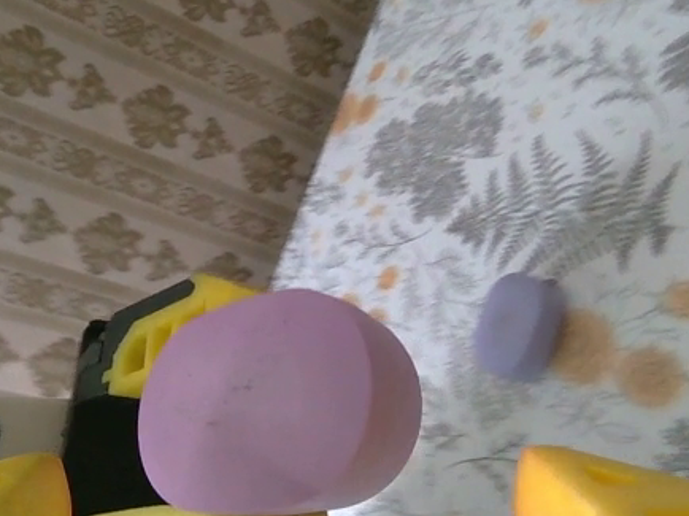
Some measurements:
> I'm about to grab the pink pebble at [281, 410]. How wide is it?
about 0.040 m
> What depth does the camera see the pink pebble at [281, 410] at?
about 0.107 m
